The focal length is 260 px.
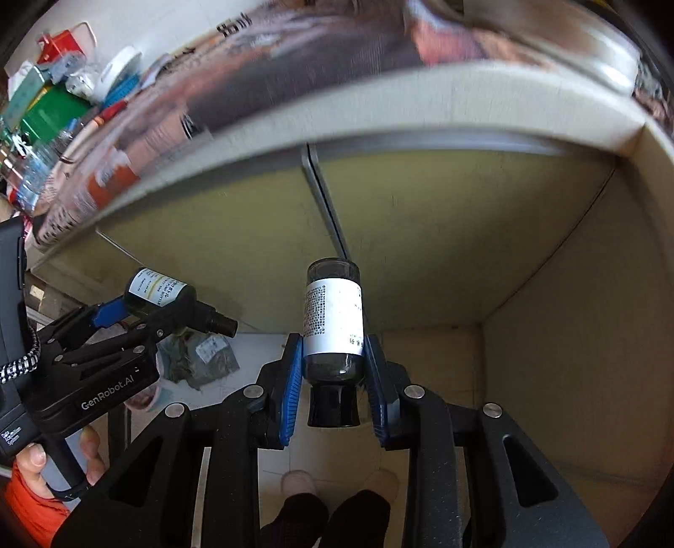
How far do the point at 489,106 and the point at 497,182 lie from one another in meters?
0.085

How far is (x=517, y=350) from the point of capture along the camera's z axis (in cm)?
42.9

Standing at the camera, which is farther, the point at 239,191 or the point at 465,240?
the point at 465,240

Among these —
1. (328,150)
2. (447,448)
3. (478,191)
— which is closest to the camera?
(447,448)

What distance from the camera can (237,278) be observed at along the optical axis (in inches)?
14.24

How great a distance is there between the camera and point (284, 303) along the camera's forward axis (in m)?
0.479

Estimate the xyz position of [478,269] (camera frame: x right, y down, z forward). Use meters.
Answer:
(0.198, -0.012, 0.305)

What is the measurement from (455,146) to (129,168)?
0.222 m

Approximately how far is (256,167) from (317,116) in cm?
7.1

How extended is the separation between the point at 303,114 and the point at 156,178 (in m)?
0.115

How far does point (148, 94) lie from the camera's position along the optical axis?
0.466ft

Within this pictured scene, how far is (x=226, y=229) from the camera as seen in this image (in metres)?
0.244

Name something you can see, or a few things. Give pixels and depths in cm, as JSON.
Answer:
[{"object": "counter", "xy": [379, 101], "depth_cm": 10.5}, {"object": "dark bottle", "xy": [334, 329], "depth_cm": 10.9}]

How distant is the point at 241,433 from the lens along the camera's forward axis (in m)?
0.057

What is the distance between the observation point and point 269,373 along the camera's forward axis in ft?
0.288

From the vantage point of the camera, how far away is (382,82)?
0.095 metres

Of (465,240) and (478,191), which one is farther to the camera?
(465,240)

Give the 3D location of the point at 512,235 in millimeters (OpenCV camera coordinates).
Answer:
(197, -47, 225)
